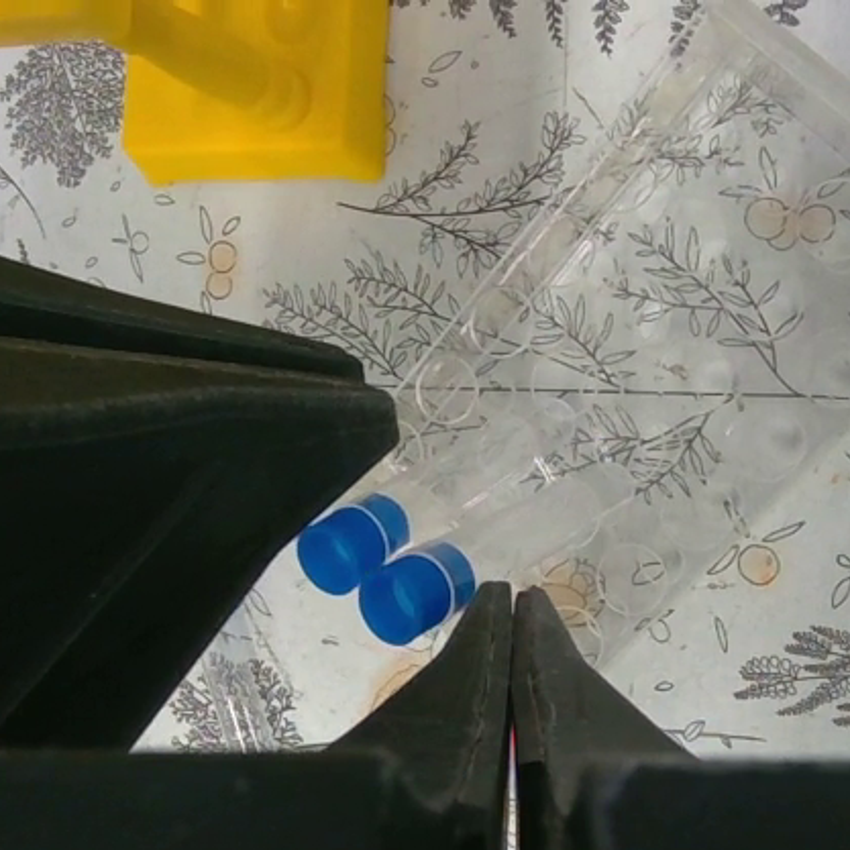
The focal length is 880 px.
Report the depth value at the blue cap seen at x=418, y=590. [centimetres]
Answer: 13.7 centimetres
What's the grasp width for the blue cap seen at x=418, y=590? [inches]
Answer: 0.5 inches
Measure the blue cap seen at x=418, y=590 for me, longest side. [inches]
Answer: 0.7 inches
